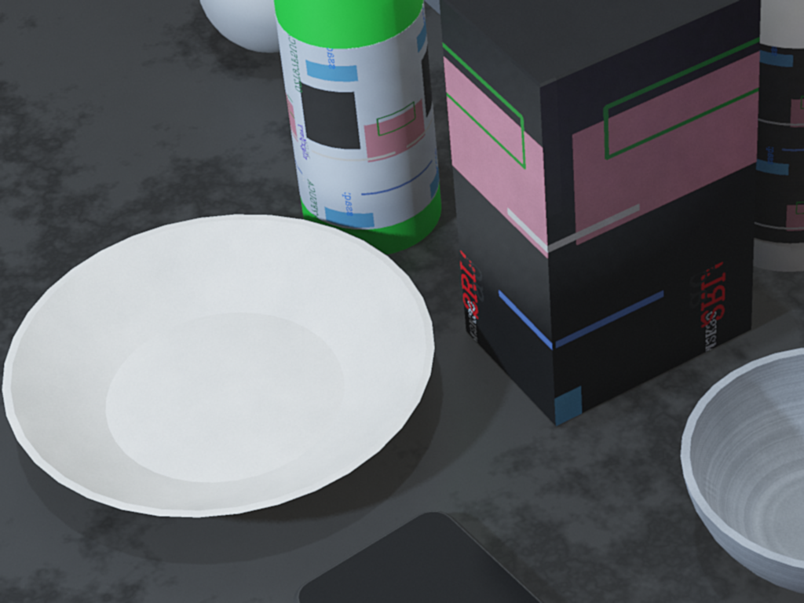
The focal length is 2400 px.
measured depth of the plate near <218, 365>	93.1 cm
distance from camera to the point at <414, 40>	92.1 cm
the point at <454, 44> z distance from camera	83.6 cm
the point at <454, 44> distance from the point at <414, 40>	8.7 cm
